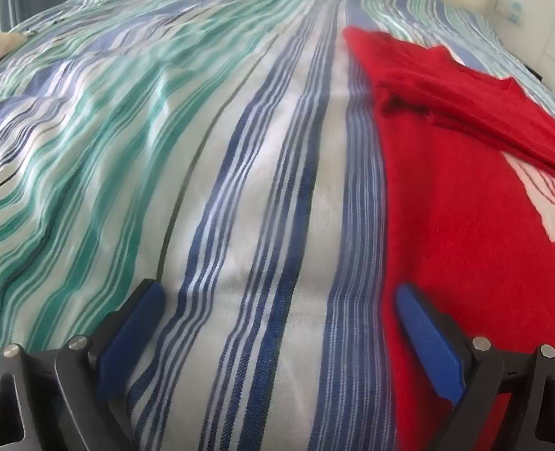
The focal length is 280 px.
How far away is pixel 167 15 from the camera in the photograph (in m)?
0.275

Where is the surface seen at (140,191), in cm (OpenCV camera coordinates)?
(-5.5, -1.3, 10.1)

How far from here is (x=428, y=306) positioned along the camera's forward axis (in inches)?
3.14

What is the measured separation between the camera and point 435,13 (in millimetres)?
782

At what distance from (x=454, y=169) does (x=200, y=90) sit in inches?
6.31

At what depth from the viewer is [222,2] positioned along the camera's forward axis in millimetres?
351

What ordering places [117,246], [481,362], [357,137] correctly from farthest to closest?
[357,137] > [117,246] > [481,362]

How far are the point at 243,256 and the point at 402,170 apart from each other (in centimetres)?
9.3

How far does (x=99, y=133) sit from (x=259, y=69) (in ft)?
0.399

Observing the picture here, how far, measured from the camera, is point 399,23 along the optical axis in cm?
40.2

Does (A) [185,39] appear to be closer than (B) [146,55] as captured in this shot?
No

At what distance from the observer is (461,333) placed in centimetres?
6.6

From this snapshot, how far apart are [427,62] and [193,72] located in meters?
0.257

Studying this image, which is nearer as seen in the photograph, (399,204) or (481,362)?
(481,362)

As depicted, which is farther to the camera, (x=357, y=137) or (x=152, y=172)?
(x=357, y=137)

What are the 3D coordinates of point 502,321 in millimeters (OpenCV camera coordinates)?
(95, 43, 84)

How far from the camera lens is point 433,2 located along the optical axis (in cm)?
82.5

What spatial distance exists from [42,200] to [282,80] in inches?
6.44

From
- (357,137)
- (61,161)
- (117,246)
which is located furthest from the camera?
(357,137)

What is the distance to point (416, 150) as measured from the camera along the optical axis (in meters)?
0.143

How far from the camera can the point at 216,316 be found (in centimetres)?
7.9

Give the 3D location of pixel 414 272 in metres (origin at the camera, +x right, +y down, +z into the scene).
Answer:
(0.054, 0.019, 0.099)

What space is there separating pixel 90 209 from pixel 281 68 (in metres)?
0.165
